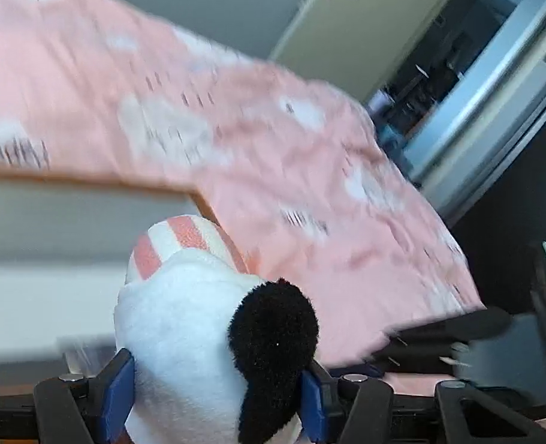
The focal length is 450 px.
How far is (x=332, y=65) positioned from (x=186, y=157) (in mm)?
1741

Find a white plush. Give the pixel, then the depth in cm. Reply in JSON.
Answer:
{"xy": [190, 331], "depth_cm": 12.8}

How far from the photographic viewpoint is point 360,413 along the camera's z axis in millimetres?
84

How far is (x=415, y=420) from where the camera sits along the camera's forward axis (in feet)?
0.29

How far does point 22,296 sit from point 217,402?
32.1cm

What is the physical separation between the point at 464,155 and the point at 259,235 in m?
1.73

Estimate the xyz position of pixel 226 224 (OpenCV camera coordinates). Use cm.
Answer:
(-5.9, 0.3, 57.1)

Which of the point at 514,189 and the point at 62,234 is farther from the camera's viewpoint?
the point at 514,189

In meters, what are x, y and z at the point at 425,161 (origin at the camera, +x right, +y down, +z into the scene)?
(1.131, -0.451, 3.153)

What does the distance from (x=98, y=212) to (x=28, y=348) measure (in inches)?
5.82

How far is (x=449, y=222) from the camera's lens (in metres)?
2.05

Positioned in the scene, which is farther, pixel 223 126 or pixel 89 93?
pixel 223 126

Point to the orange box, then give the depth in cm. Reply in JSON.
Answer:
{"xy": [48, 224], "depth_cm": 38.4}

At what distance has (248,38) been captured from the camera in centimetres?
199.1

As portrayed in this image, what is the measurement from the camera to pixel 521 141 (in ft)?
5.86

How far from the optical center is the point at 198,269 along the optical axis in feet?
0.47

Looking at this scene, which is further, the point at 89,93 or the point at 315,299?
the point at 89,93

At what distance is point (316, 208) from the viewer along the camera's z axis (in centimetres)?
77.2

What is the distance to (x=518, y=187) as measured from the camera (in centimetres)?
177.9
